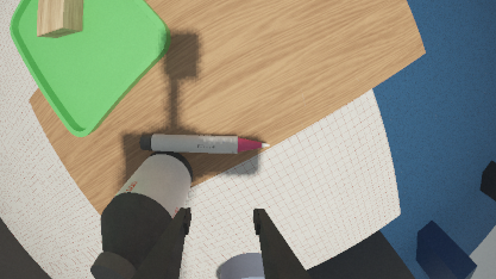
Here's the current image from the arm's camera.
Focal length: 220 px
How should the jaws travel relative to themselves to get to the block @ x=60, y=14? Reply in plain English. I can touch the block @ x=60, y=14 with my fingertips by moving 17.7 cm left, 15.9 cm up and 8.5 cm forward.
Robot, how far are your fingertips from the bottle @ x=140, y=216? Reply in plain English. The straight-line distance between the gripper tips and the bottle @ x=140, y=216 is 6.0 cm.
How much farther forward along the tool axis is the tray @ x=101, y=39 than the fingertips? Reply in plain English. Depth-wise, along the approach, the tray @ x=101, y=39 lies in front of the fingers by 12.4 cm.
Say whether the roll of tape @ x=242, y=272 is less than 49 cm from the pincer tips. Yes.
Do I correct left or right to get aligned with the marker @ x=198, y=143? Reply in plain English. Compared with the jaws, the marker @ x=198, y=143 is off to the left.
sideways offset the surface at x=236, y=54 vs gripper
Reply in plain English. Compared with the fingertips, the surface at x=236, y=54 sits off to the side by 1.4 cm right.
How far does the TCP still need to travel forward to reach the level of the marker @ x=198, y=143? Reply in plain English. The approach depth from the fingertips to the marker @ x=198, y=143 is about 10.4 cm.
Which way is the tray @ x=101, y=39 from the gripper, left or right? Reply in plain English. In this image, the tray @ x=101, y=39 sits on the gripper's left.
